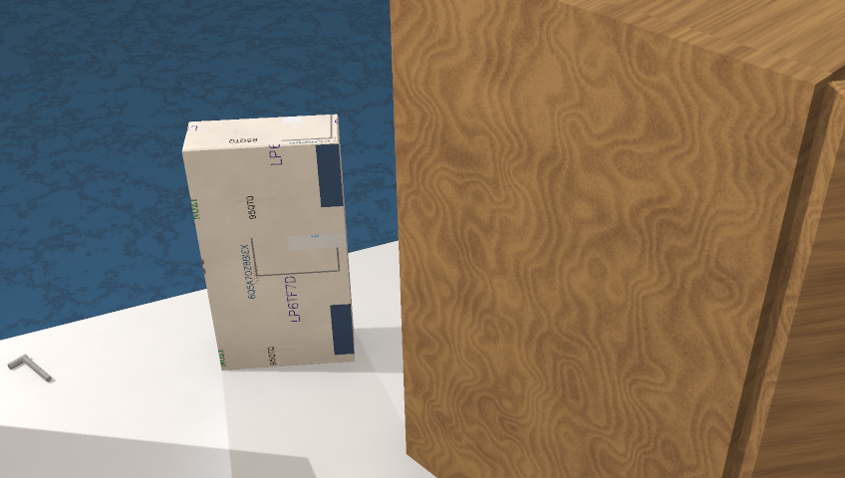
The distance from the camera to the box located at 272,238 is 63.0 centimetres.
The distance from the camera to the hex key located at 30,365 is 69.4 centimetres.
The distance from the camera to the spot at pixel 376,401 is 66.4 centimetres.
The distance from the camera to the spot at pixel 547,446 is 50.7 centimetres.
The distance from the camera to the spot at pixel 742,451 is 41.2 centimetres.
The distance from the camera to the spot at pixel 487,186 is 45.4 centimetres.
